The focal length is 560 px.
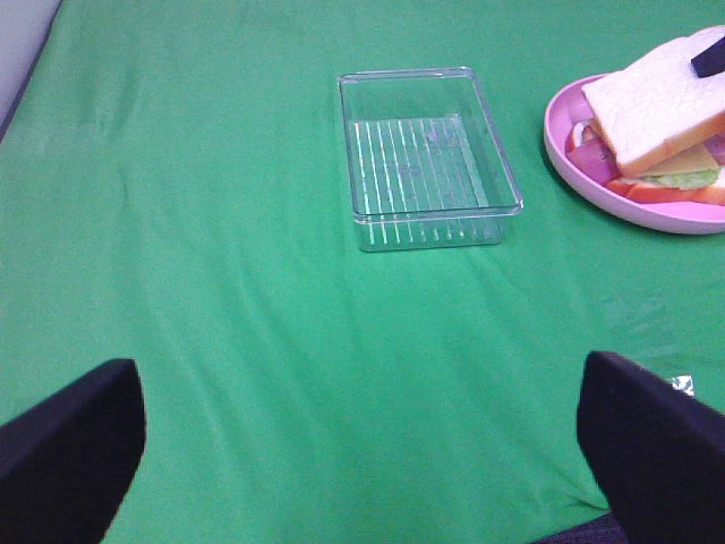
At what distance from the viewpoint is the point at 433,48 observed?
2.172ft

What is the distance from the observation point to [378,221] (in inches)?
16.89

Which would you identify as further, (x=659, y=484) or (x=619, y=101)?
(x=619, y=101)

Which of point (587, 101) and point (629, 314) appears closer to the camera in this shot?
point (629, 314)

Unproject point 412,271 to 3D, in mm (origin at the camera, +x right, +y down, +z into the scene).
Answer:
(43, 20, 453)

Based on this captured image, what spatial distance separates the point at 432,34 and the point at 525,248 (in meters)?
0.339

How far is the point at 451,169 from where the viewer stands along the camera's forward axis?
1.735 ft

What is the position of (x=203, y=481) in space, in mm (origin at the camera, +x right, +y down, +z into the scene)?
(-97, 144, 348)

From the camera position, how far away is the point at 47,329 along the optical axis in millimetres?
414

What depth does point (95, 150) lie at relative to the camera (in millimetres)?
539

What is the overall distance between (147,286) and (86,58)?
345 mm

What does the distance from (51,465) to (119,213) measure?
0.436 m

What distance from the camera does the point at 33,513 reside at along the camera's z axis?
82 millimetres

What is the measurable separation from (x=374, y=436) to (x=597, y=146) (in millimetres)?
327

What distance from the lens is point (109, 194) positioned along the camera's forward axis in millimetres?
502

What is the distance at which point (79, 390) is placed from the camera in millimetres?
100

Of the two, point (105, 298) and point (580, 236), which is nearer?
point (105, 298)

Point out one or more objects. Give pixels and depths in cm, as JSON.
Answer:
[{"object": "plate", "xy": [569, 168], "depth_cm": 49.0}]
